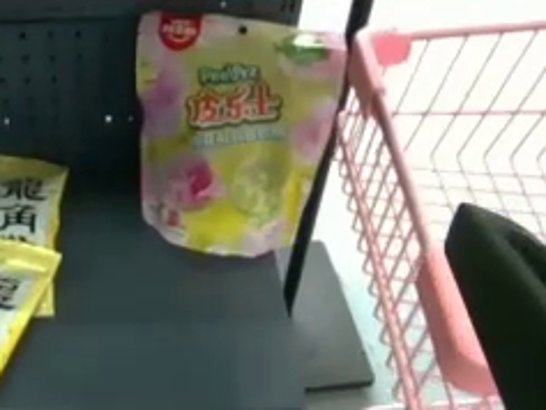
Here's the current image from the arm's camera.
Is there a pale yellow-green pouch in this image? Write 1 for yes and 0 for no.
1
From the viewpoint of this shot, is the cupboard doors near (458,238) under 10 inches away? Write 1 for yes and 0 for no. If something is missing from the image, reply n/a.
n/a
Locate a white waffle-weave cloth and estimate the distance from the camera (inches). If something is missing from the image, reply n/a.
n/a
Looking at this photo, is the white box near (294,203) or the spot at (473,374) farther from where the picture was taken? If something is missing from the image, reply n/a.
n/a
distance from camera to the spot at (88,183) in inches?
Roughly 28.7 inches from the viewpoint.
